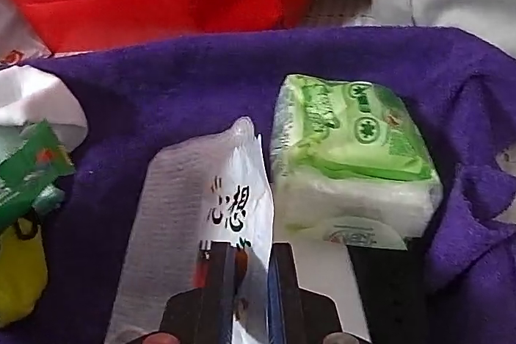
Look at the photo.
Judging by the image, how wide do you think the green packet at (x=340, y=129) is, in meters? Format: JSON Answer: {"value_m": 0.054}
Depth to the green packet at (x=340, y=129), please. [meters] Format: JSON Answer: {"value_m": 0.154}
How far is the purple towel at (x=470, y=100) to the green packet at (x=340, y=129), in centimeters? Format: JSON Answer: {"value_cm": 6.2}
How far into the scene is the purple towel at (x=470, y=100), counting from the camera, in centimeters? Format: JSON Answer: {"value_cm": 16.9}
